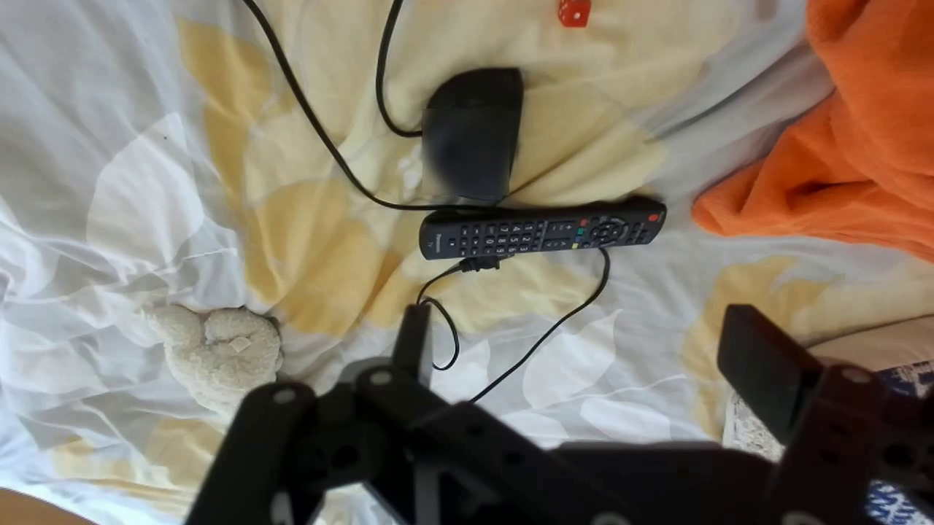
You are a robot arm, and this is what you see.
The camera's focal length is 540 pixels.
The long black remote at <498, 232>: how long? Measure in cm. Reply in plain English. Around 21.2 cm long.
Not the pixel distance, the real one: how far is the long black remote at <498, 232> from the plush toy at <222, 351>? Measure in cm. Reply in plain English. Looks like 30.0 cm.
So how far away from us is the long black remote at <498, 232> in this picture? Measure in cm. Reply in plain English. 44.7 cm or so.
